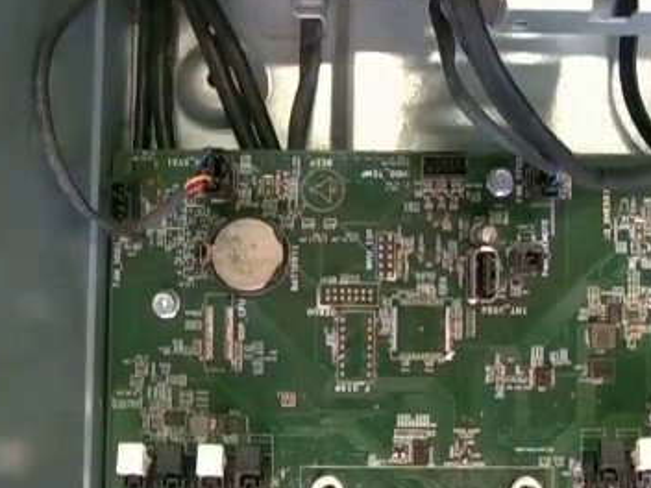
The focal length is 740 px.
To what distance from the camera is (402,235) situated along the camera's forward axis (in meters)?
0.208

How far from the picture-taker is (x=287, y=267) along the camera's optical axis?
0.210m

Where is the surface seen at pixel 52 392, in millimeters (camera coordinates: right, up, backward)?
(-67, -37, -185)

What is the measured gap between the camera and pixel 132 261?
213 millimetres

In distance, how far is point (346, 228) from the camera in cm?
20.9

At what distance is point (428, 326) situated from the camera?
0.674 ft

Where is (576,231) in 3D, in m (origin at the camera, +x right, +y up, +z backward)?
(0.072, 0.003, -0.204)

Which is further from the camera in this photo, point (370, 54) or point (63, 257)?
point (370, 54)

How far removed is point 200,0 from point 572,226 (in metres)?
0.127

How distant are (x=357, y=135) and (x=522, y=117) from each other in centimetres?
7.5

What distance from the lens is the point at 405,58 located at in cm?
22.6

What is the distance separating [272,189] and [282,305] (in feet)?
0.109

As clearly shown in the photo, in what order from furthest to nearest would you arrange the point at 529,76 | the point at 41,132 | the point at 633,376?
1. the point at 529,76
2. the point at 633,376
3. the point at 41,132

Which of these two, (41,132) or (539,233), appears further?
(539,233)

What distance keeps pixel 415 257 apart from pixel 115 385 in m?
0.092

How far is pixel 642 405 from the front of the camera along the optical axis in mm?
199

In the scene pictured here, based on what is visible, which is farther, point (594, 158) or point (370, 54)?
point (370, 54)

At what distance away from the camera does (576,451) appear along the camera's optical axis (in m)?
0.199

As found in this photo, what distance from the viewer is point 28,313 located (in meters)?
0.174

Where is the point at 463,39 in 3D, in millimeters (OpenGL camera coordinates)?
(28, 41, -146)

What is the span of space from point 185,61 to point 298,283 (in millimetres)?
80

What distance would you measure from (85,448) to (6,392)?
0.149ft

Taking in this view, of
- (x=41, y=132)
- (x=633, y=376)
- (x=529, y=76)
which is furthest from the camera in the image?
(x=529, y=76)
